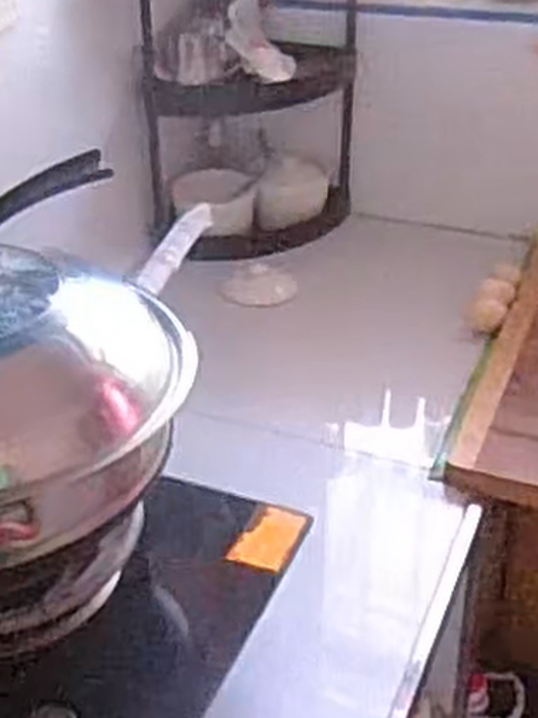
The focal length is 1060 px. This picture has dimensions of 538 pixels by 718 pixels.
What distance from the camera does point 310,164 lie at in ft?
5.558

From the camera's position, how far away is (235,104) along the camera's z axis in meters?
1.671

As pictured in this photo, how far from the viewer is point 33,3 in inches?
49.09

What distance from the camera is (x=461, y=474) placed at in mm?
1191

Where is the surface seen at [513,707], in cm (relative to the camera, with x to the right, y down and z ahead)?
(35.0, 50.2, 156.2)

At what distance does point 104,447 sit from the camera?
0.779 m

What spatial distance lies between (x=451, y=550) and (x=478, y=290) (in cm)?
50.8

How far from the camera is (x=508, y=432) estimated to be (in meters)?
1.250

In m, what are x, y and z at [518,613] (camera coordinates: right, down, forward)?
(0.358, 0.367, 1.562)

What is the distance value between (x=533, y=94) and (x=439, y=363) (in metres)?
0.428

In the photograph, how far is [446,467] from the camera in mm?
1189

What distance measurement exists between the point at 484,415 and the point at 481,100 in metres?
0.591

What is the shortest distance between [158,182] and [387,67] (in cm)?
39.3

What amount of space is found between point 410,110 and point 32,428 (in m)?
1.036

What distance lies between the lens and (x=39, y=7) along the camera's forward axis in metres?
1.253

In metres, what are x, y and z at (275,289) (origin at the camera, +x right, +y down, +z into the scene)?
(0.008, -0.099, 1.498)

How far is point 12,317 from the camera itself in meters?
0.796

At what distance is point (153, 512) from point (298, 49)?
81.2 centimetres
